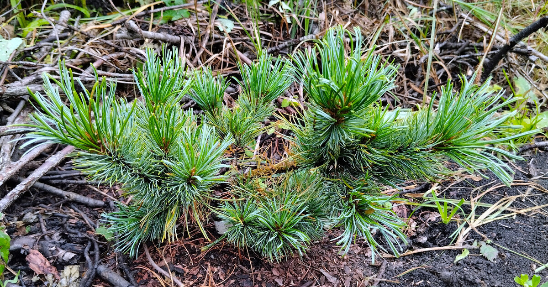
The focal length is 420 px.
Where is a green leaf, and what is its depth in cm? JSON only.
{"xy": [68, 7], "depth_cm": 67.0}
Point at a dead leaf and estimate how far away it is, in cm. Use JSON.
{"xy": [40, 264], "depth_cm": 40.7}
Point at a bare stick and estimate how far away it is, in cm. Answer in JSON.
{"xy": [67, 194], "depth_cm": 49.7}
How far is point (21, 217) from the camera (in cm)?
46.8
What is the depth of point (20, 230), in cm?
45.3
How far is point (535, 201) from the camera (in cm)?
49.2
